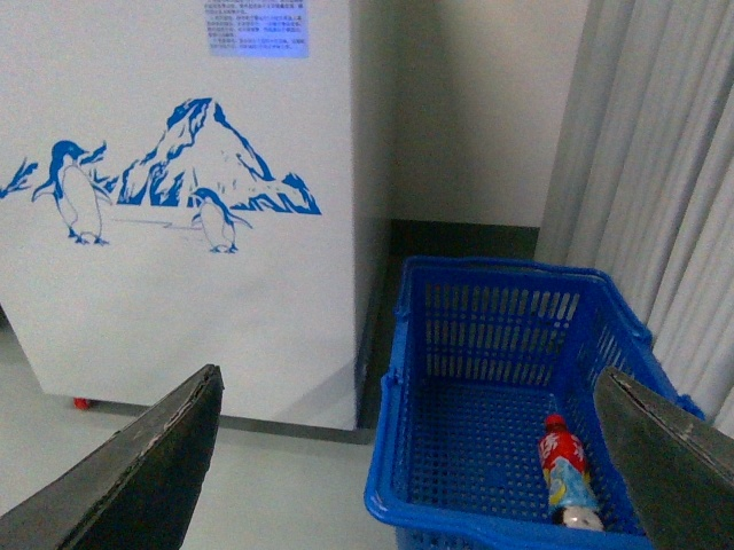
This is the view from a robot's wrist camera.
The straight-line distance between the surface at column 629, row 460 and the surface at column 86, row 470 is 9.6 cm.
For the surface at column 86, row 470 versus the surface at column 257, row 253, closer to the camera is the surface at column 86, row 470.
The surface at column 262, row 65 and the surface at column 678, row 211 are 47.8 cm apart.
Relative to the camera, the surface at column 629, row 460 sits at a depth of 8.9 cm.
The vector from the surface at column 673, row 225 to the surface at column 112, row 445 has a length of 59.9 cm.
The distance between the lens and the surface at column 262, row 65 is 44.5 cm.
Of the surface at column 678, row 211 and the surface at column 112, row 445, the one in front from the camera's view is the surface at column 112, row 445.
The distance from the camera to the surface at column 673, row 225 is 51.8 cm.
